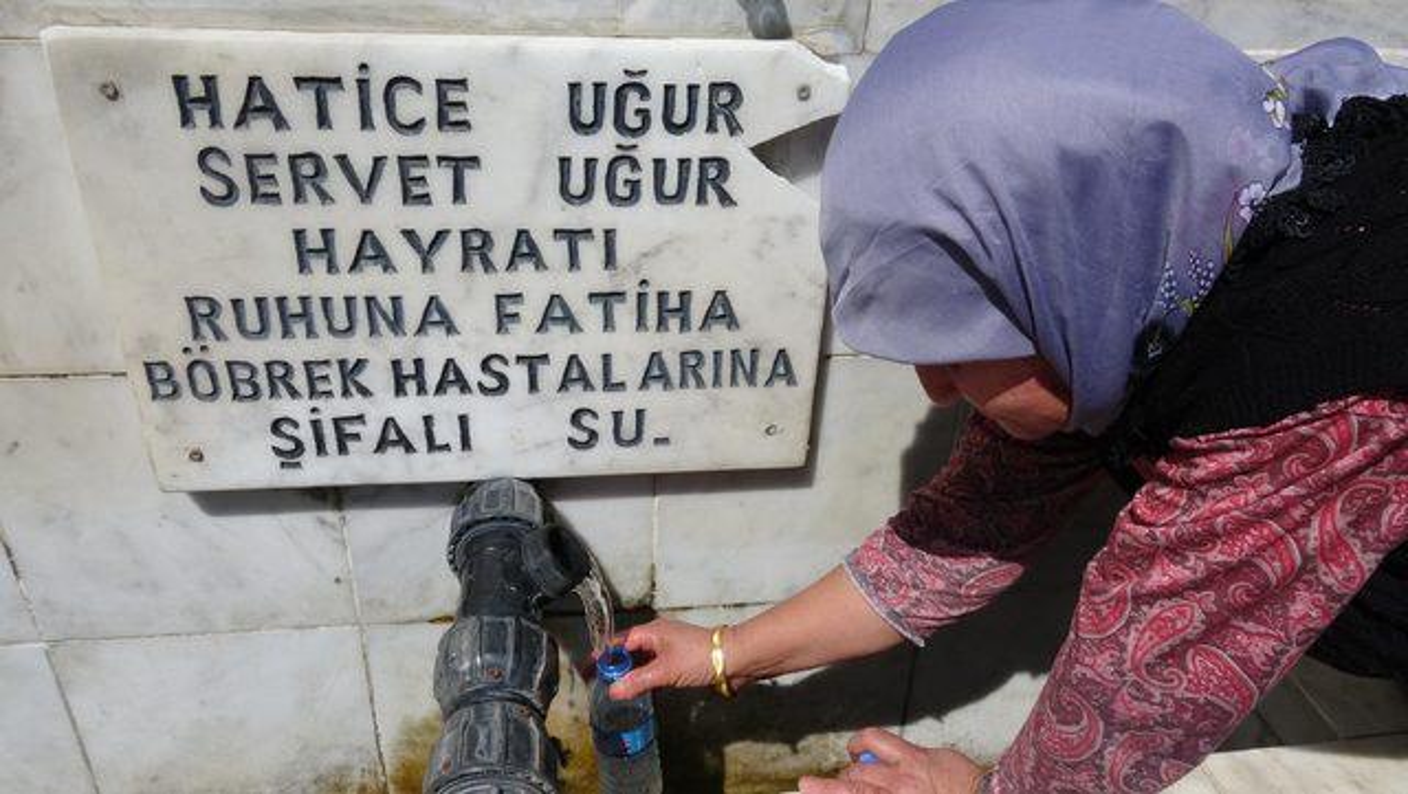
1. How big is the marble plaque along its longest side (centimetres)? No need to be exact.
56 cm
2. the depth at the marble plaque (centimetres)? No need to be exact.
111 cm
